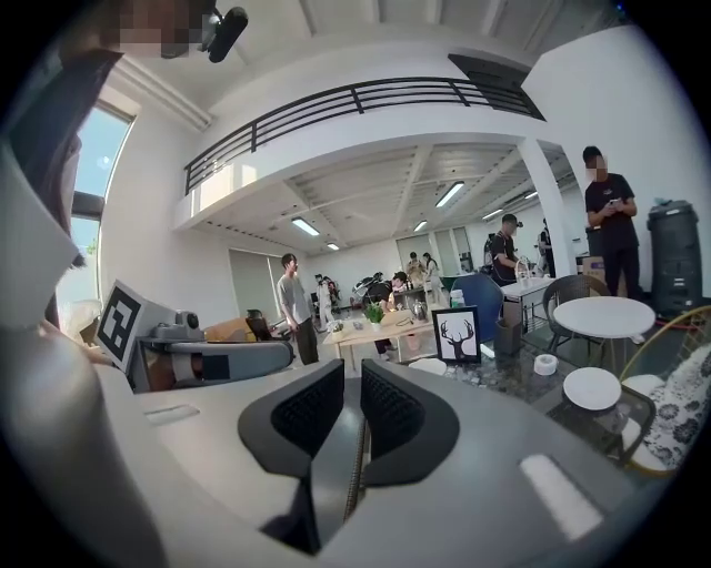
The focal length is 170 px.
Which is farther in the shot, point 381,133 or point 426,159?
point 426,159

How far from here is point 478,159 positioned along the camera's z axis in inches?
84.62

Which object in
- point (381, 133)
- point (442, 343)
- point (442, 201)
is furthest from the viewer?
point (442, 201)

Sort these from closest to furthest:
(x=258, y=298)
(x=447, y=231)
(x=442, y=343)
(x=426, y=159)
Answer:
(x=442, y=343) < (x=426, y=159) < (x=258, y=298) < (x=447, y=231)

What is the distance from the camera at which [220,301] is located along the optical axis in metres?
2.689

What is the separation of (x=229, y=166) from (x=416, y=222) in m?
4.429

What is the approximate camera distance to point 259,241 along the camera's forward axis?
4.051m

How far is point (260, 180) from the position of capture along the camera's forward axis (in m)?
1.621

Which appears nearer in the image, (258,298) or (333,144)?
(333,144)

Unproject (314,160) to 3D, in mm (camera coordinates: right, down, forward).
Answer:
(-430, -1301, 1560)

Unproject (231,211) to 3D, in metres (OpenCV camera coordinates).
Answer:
(-2.158, -1.216, 2.434)

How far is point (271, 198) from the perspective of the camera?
2446mm

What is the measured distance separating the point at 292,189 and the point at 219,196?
1024 mm

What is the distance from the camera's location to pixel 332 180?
2403 mm

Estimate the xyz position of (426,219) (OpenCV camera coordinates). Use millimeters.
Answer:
(2034, -1762, 4434)

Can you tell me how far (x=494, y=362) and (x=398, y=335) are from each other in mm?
1091

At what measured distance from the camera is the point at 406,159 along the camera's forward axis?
2129 mm

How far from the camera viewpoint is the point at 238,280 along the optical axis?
10.741 feet

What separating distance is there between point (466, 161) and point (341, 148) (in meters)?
2.319

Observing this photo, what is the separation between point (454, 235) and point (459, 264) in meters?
0.913

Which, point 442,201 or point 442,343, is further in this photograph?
point 442,201

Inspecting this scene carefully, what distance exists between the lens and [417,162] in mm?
2080

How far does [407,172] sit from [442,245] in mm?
2975
